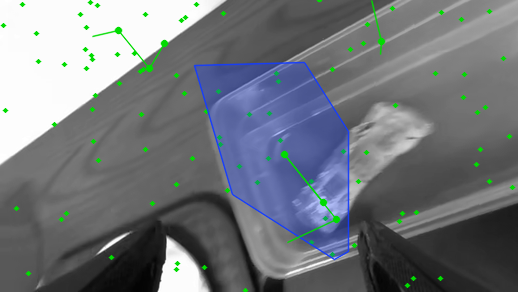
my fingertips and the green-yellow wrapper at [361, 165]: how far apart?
14.4 centimeters.
